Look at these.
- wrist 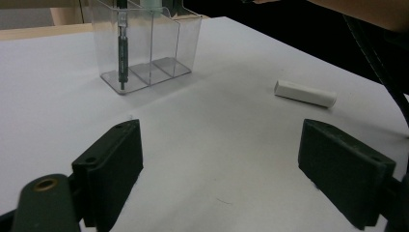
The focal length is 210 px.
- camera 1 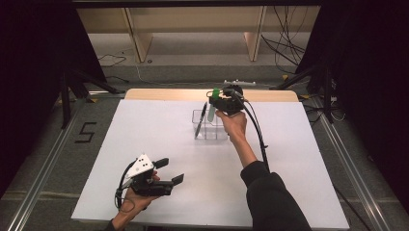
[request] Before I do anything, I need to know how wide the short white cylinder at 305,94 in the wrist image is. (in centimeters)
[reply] 2.3cm
